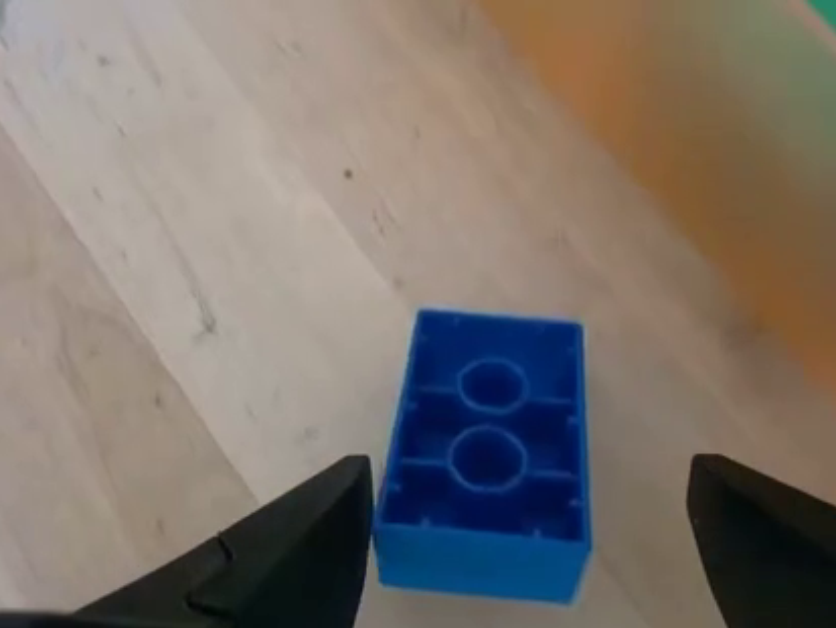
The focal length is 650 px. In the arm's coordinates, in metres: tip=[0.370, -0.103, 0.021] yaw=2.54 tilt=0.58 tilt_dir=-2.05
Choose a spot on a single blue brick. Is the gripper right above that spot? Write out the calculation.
Single blue brick: pixel (484, 456)
Where the gripper would land: (530, 478)
Gap right in the picture ≈ -0.007 m
Gap up in the picture ≈ 0.003 m
Picture right, in the arm's axes = (cos(yaw), sin(yaw)) = (cos(2.54), sin(2.54)) = (-0.824, 0.566)
Picture up, in the arm's axes = (-sin(yaw), cos(yaw)) = (-0.566, -0.824)
Move = gap right × picture right + gap up × picture up = -0.007 × (-0.824, 0.566) + 0.003 × (-0.566, -0.824) = (0.004, -0.006) m
Goal = tip + move = (0.370, -0.103) + (0.004, -0.006) = (0.374, -0.109) m
Distance to move = √(0.004² + (-0.006)²) = 0.007 m
Lined up (within 0.02 m)? 0.007 < 0.02, so yes
